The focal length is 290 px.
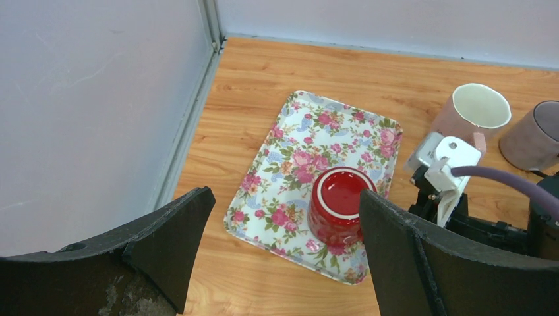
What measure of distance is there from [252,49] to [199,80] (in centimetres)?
13.3

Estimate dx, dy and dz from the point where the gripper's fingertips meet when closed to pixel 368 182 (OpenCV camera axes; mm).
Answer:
(106, 9, 206)

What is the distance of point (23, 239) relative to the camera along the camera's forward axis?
0.858 ft

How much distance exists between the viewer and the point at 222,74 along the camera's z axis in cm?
57.7

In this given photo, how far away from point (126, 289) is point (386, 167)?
452 mm

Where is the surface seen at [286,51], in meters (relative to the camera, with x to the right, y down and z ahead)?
(0.004, -0.236, 0.615)

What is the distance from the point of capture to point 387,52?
627mm

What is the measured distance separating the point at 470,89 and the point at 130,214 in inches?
21.60

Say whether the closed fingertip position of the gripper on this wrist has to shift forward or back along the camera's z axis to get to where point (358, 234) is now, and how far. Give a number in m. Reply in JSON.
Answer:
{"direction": "forward", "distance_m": 0.221}

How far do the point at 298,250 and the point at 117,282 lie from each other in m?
0.353

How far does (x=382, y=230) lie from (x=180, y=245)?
3.15 inches

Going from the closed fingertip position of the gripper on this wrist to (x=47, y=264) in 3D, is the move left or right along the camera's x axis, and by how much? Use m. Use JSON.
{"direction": "left", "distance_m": 0.040}

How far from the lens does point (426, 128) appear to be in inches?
20.50

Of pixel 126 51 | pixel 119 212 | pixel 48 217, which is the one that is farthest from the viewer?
pixel 119 212

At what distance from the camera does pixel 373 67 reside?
59.8cm

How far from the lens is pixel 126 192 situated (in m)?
0.413

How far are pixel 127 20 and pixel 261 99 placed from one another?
24.8 centimetres

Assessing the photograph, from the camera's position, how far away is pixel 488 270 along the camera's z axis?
5.5 centimetres

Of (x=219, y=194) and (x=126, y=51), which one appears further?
(x=219, y=194)

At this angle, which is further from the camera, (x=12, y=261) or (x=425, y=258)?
(x=425, y=258)

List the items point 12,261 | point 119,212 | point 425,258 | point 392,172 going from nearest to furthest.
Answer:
point 12,261, point 425,258, point 119,212, point 392,172

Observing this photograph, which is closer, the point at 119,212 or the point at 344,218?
the point at 344,218

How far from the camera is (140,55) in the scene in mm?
406

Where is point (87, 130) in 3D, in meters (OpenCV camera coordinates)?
(-0.226, -0.035, 0.324)

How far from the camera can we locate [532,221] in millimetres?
198

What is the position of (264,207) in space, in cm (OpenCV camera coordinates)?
(-3.0, 7.2, 43.4)

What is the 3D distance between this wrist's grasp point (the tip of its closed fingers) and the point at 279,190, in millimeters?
300
